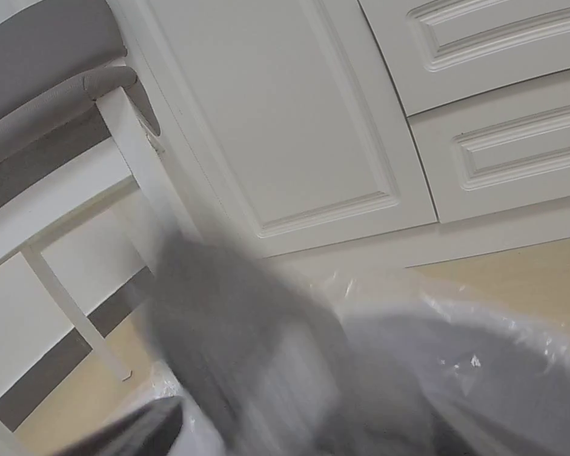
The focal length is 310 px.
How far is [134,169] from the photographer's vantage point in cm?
25.0

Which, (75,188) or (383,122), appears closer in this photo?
(75,188)

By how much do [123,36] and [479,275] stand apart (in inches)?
31.50

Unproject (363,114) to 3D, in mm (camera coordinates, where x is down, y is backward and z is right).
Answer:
(-172, -454, 117)

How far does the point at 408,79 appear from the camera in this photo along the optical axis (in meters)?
0.395

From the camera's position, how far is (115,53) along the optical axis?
52.0 cm

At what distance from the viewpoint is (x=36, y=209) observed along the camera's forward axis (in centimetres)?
22.7

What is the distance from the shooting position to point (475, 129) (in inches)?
15.45

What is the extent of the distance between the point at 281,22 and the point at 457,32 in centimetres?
25.3

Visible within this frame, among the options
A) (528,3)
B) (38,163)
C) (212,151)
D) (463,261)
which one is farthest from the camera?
(212,151)

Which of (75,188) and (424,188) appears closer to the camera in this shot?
(75,188)

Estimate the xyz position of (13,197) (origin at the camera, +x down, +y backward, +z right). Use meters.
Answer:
(-0.027, -0.216, -0.231)

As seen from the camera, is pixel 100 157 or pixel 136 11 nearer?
pixel 100 157

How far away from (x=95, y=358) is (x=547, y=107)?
1.184 meters

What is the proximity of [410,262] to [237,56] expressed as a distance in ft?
1.553

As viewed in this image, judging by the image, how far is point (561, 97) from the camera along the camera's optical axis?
31.7 centimetres

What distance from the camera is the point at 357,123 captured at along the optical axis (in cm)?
46.5

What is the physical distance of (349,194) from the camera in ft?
1.744

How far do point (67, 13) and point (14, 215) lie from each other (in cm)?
51.9

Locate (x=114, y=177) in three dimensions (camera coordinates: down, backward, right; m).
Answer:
(-0.044, -0.247, -0.144)

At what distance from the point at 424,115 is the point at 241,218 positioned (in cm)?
40.5

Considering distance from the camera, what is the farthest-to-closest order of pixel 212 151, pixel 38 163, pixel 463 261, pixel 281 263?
pixel 281 263, pixel 212 151, pixel 463 261, pixel 38 163

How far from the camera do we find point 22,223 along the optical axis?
0.224 m
